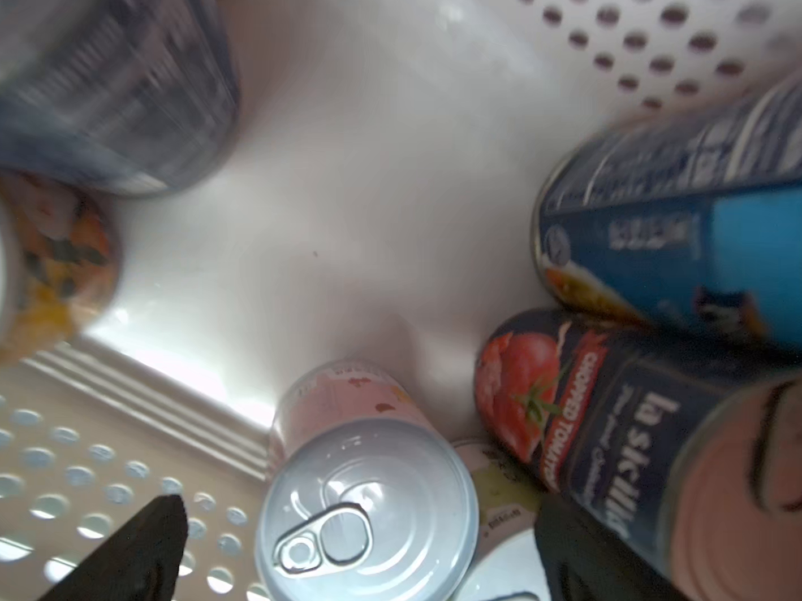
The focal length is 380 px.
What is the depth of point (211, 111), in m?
0.126
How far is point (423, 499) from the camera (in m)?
0.124
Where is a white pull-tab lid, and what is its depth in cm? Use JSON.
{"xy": [367, 526], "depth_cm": 12.1}
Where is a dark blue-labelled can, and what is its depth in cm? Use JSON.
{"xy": [721, 220], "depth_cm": 10.3}
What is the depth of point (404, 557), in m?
0.124
